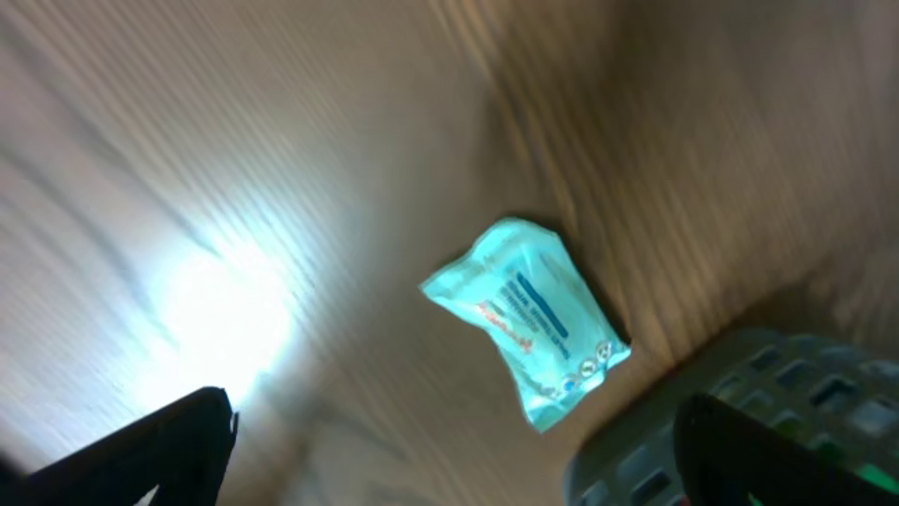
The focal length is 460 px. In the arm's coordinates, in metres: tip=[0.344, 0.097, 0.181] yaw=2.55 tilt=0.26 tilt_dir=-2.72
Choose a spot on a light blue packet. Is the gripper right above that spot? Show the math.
Light blue packet: pixel (513, 288)
Going straight down, the gripper lands at: (407, 234)
Gap right in the image ≈ 0.060 m
Gap up in the image ≈ -0.027 m
Image right, in the arm's axes = (cos(yaw), sin(yaw)) = (cos(2.55), sin(2.55)) = (-0.830, 0.558)
Image up, in the arm's axes = (-sin(yaw), cos(yaw)) = (-0.558, -0.830)
Move = gap right × image right + gap up × image up = 0.060 × (-0.830, 0.558) + (-0.027) × (-0.558, -0.830) = (-0.035, 0.056) m
New position = tip + move = (0.344, 0.097) + (-0.035, 0.056) = (0.309, 0.153) m
Length of the move = √((-0.035)² + 0.056²) = 0.066 m
Lined up (within 0.02 m)? 0.066 ≥ 0.02, so no
